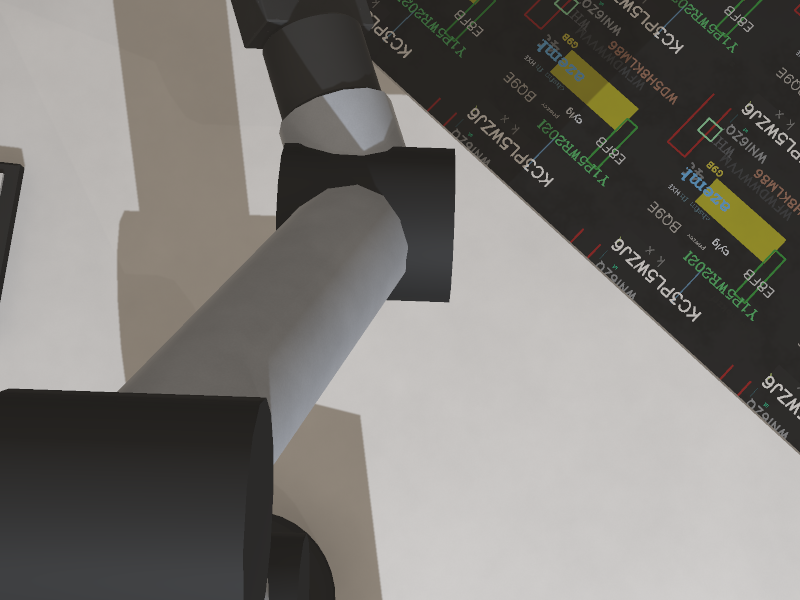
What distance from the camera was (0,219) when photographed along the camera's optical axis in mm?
871

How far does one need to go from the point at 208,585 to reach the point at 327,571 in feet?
1.321

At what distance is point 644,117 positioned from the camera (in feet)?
5.672

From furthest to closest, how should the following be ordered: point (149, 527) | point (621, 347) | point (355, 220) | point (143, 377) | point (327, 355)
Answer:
point (621, 347) > point (355, 220) > point (327, 355) > point (143, 377) > point (149, 527)

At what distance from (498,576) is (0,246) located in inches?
16.52

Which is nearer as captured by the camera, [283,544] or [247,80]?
[283,544]

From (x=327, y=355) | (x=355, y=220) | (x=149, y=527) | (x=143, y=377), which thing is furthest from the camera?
(x=355, y=220)

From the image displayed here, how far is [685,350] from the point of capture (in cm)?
86.8

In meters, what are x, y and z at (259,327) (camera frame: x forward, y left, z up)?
(0.525, 0.060, -0.012)

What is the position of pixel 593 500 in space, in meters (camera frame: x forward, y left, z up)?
(0.848, -0.134, -0.139)

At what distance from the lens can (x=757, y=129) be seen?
1725mm

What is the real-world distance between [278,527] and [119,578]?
400 mm

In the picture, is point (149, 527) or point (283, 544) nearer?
point (149, 527)

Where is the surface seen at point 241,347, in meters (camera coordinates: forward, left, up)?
(0.508, 0.066, -0.020)

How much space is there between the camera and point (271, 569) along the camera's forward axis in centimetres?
64.9

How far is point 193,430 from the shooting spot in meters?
0.428

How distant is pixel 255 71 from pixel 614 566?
0.441 m

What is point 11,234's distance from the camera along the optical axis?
0.879m

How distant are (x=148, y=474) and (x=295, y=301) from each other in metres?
0.153

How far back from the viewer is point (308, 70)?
2.322ft

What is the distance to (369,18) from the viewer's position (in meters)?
0.756

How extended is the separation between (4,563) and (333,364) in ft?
0.640

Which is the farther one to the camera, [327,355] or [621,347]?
[621,347]
